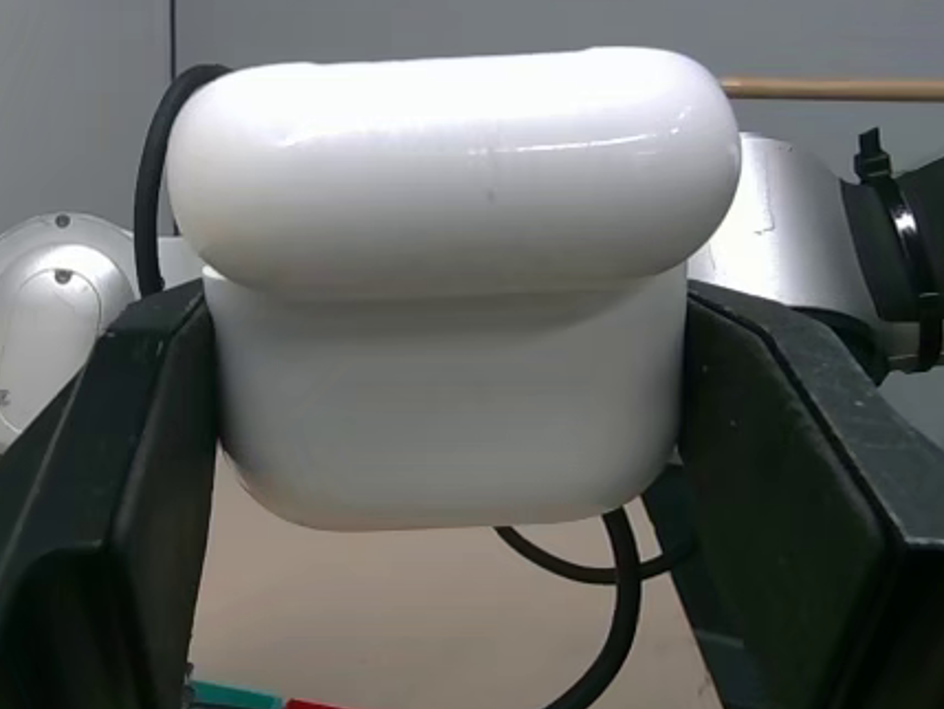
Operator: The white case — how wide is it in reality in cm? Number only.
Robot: 4.7
